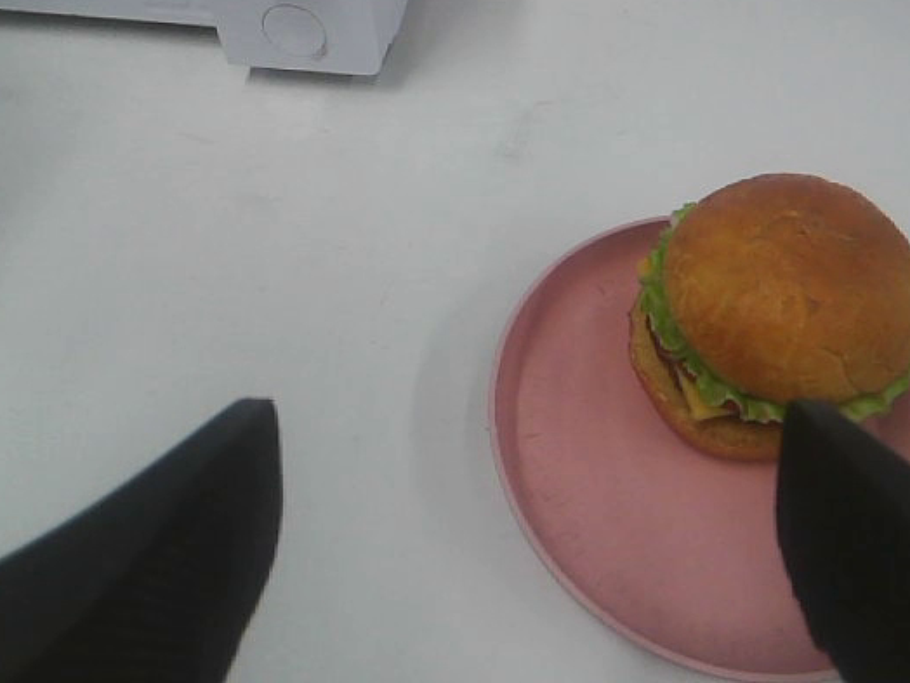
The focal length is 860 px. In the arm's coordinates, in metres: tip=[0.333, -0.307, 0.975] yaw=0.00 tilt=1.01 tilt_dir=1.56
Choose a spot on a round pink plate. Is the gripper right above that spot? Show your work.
Round pink plate: at (586, 492)
Going straight down, the gripper lands: below the picture
Gap right in the picture ≈ 0.032 m
Gap up in the picture ≈ 0.085 m
Picture right, in the arm's axes = (cos(yaw), sin(yaw)) = (cos(0.00), sin(0.00)) = (1.000, 0.000)
Picture up, in the arm's axes = (-sin(yaw), cos(yaw)) = (0.000, 1.000)
Move = gap right × picture right + gap up × picture up = 0.032 × (1.000, 0.000) + 0.085 × (0.000, 1.000) = (0.032, 0.085) m
Goal = tip + move = (0.333, -0.307) + (0.032, 0.085) = (0.365, -0.222) m
Length of the move = √(0.032² + 0.085²) = 0.091 m
Lined up (within 0.02 m)? 0.091 ≥ 0.02, so no
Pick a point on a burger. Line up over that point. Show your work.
Burger: at (780, 311)
Going straight down, the gripper lands: below the picture
Gap right in the picture ≈ 0.096 m
Gap up in the picture ≈ 0.119 m
Picture right, in the arm's axes = (cos(yaw), sin(yaw)) = (cos(0.00), sin(0.00)) = (1.000, 0.000)
Picture up, in the arm's axes = (-sin(yaw), cos(yaw)) = (0.000, 1.000)
Move = gap right × picture right + gap up × picture up = 0.096 × (1.000, 0.000) + 0.119 × (0.000, 1.000) = (0.096, 0.119) m
Goal = tip + move = (0.333, -0.307) + (0.096, 0.119) = (0.429, -0.188) m
Length of the move = √(0.096² + 0.119²) = 0.153 m
Already lined up (within 0.02 m)? 0.153 ≥ 0.02, so no
